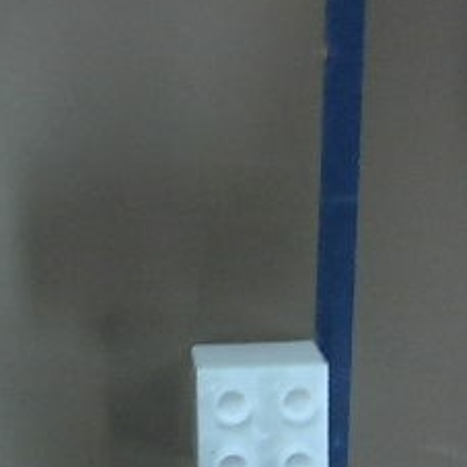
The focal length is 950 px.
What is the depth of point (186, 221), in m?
0.243
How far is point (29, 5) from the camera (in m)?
0.234
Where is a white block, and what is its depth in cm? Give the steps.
Position in the image: (262, 393)
Endpoints: (196, 419), (327, 416)
Span in the image = √((327 - 196)² + (419 - 416)²) = 131 px
Actual span ≈ 3.2 cm
Depth = focal length · actual span / span in the image = 950 · 3.2 / 131 = 23.2 cm
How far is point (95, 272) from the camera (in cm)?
24.5
